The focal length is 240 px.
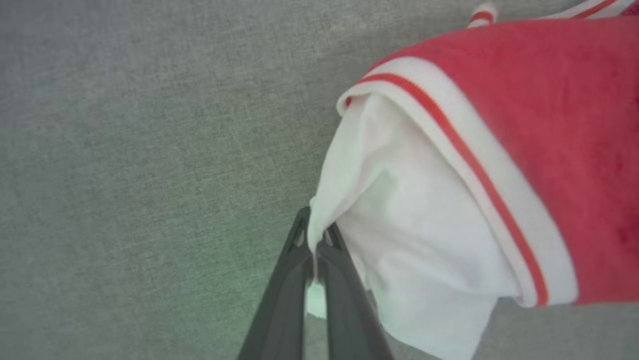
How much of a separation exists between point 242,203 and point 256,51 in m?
0.07

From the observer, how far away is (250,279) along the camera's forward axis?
0.12 meters

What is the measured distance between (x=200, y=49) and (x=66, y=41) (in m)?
0.07

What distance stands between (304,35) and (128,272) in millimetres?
145

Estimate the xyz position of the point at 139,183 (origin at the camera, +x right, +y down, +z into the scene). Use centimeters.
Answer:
(-8.6, -0.4, 11.6)

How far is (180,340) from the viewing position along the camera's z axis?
4.91 inches

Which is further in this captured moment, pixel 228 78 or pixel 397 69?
pixel 228 78

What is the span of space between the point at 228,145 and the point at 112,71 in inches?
2.55

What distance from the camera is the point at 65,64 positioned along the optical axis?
11.0cm

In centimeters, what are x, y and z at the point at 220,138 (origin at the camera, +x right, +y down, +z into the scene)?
(-4.7, -2.5, 11.7)

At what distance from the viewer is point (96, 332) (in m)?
0.12

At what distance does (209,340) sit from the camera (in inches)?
4.96

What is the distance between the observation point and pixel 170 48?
114 mm

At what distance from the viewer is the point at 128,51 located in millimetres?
112

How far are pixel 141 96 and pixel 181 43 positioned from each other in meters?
0.03

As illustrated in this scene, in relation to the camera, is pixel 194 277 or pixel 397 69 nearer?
pixel 397 69

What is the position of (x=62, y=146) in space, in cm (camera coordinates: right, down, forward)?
(-12.3, -2.1, 11.2)

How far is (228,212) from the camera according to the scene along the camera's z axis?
0.393 ft

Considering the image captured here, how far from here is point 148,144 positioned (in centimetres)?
11.5

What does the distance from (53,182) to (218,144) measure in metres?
0.08
